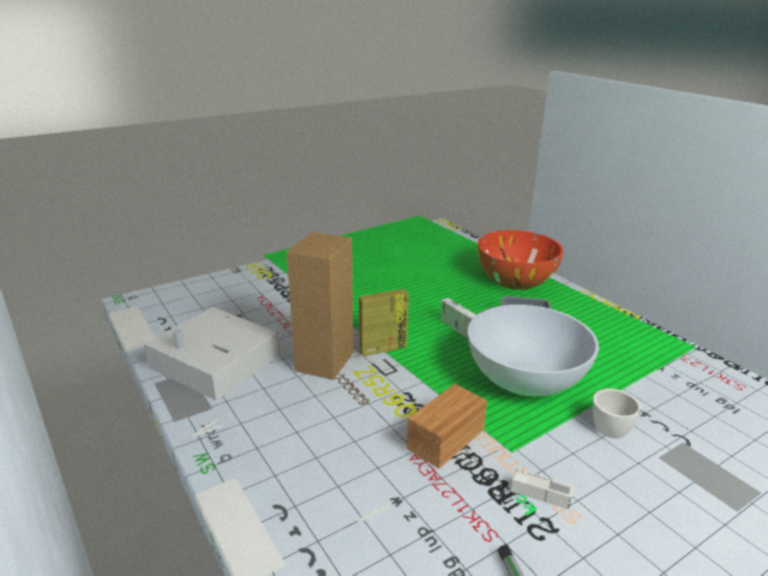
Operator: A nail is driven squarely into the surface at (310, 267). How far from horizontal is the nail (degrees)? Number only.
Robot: 0
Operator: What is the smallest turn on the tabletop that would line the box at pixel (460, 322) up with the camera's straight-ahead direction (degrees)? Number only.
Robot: 35
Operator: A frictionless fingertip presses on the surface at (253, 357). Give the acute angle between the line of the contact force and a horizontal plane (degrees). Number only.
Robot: 1
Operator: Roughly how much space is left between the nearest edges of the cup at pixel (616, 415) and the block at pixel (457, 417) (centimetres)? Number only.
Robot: 11.4
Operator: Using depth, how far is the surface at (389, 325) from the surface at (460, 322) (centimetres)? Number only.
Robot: 10.8
